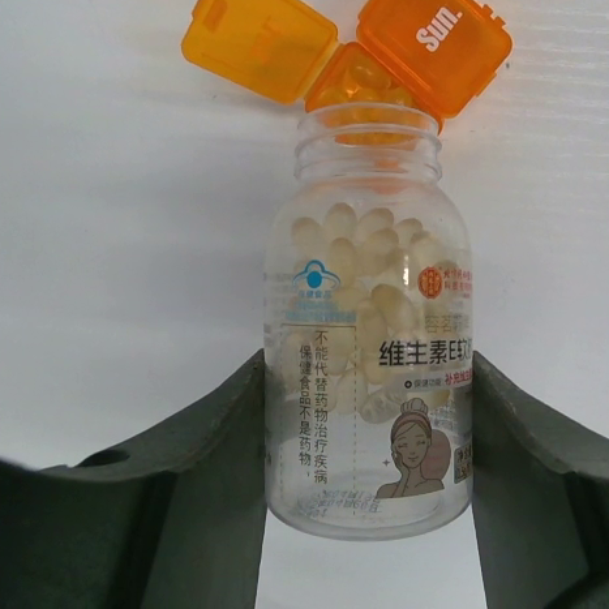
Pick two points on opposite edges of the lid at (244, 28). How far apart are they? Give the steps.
Physical span ≈ 3.8 cm
Edge pixels: (195, 6), (323, 65)
Span in pixels = √((323 - 195)² + (65 - 6)²) = 141 px
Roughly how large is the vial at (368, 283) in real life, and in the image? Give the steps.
Physical span ≈ 9.3 cm
Edge pixels: (368, 103), (368, 539)
Span in pixels = 539 - 103 = 436 px
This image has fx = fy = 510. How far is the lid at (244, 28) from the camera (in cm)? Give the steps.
Depth = focal length · physical span / span in pixels = 510 · 3.8 / 141 = 13.7 cm
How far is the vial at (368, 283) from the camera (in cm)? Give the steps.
Depth = focal length · physical span / span in pixels = 510 · 9.3 / 436 = 10.9 cm
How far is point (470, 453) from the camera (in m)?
0.117
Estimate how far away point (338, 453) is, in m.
0.104
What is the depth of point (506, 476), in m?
0.089
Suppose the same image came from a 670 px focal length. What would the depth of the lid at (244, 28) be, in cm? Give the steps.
Depth = focal length · physical span / span in pixels = 670 · 3.8 / 141 = 18.1 cm
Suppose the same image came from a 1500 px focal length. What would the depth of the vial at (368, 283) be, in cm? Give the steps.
Depth = focal length · physical span / span in pixels = 1500 · 9.3 / 436 = 32.0 cm
